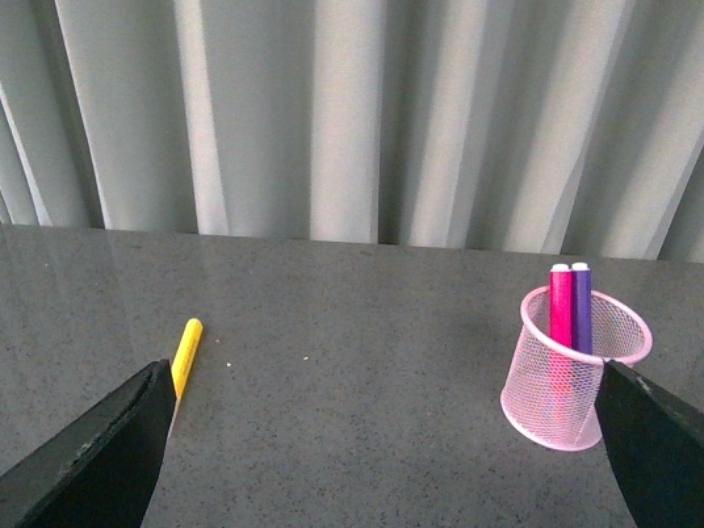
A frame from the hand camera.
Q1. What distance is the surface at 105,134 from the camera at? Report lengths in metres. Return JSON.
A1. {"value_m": 0.583}

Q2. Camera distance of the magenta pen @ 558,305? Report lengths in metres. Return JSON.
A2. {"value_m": 0.388}

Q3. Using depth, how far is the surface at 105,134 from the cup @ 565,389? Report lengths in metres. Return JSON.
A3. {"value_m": 0.533}

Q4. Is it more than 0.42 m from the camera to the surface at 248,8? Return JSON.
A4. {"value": true}

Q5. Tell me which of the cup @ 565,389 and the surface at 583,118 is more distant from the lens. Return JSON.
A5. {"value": "surface at 583,118"}

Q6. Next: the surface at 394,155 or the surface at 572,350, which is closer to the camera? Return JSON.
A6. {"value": "surface at 572,350"}

